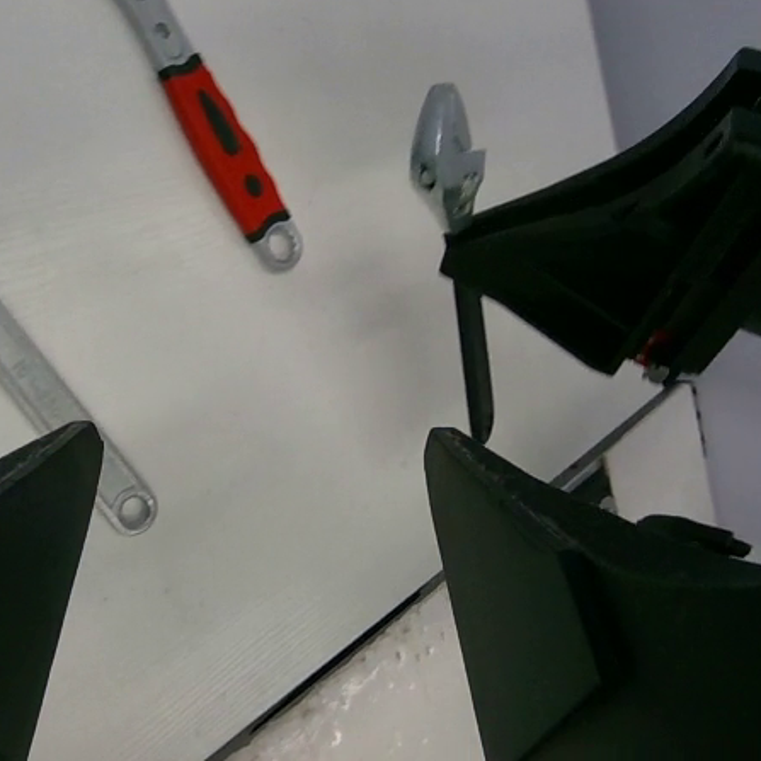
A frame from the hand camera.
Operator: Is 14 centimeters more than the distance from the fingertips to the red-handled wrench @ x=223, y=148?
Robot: no
